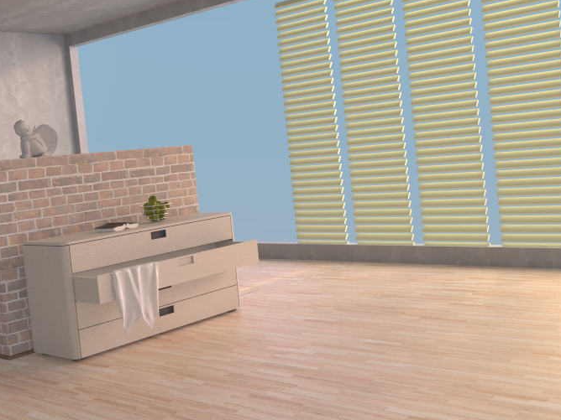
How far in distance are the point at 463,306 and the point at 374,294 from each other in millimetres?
709

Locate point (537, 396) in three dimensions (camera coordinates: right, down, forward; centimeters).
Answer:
(93, 68, 267)

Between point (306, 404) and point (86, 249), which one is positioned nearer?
point (306, 404)

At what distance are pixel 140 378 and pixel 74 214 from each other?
4.22 feet

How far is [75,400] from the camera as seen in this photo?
323 cm

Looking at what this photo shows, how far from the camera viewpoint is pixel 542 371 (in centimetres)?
293

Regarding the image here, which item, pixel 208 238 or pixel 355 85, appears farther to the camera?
pixel 355 85

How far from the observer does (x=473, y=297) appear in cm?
435

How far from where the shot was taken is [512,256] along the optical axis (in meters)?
5.13

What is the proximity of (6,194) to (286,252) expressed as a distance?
2977mm

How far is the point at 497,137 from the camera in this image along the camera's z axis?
5.13 meters

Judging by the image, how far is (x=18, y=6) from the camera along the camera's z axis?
266 inches

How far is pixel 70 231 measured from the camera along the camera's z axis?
14.2 ft

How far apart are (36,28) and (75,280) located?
194 inches

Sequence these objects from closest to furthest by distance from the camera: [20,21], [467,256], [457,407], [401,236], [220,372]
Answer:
[457,407] → [220,372] → [467,256] → [401,236] → [20,21]

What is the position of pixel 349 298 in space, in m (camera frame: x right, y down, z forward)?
(0.44, 0.55, 4.69)

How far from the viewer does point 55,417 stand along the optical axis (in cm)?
305

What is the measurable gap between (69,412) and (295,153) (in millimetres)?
3700

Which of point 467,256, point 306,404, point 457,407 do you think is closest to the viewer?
point 457,407

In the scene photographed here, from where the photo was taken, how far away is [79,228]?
436 centimetres

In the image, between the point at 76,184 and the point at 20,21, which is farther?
the point at 20,21

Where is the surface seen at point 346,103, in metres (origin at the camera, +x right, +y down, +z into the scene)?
(0.53, -0.86, 5.95)

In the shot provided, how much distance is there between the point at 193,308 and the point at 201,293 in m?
0.10
